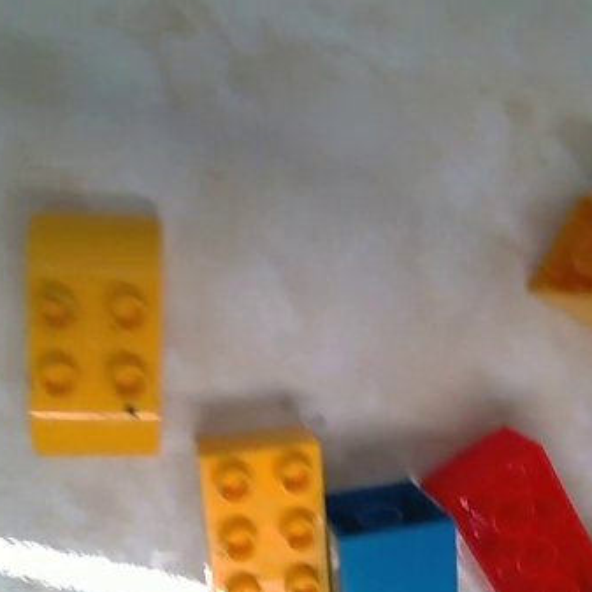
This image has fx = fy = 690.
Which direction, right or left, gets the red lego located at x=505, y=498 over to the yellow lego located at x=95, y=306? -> left
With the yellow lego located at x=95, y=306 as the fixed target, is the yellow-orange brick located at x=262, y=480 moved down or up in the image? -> up
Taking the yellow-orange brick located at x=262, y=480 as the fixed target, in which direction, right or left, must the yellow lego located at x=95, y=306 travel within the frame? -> right
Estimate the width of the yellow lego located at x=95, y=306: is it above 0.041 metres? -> No
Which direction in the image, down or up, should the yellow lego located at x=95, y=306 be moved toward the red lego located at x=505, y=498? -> down
